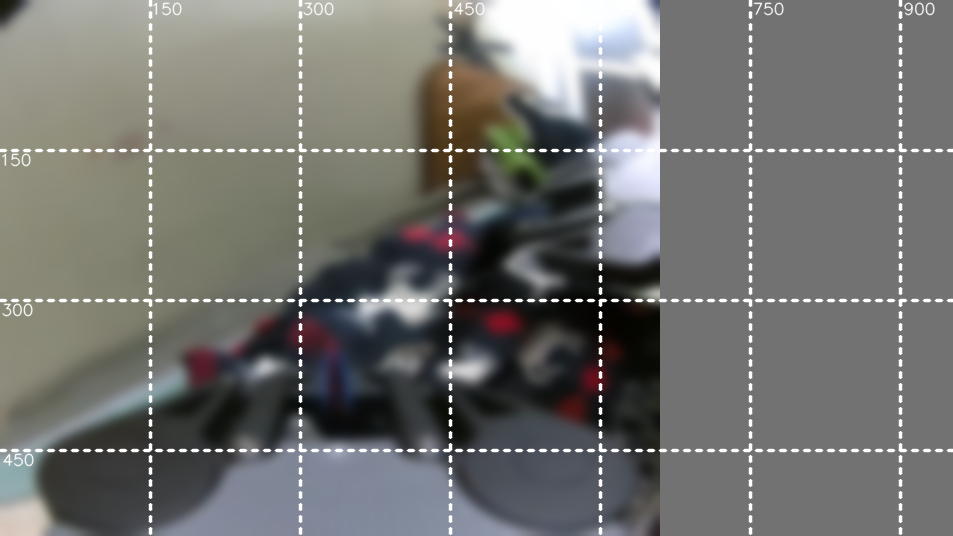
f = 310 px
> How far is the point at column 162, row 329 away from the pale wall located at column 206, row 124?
about 220 millimeters
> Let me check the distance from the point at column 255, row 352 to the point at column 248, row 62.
about 281 millimeters
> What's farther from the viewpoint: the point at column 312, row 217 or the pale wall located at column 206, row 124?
the point at column 312, row 217
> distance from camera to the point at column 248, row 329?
about 296 millimeters
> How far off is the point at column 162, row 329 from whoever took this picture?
about 298 millimeters
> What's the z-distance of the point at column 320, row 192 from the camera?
about 342 millimeters
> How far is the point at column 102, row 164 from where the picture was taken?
about 217 millimeters
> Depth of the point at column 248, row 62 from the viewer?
about 243 millimeters
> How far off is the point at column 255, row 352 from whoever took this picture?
about 240 millimeters
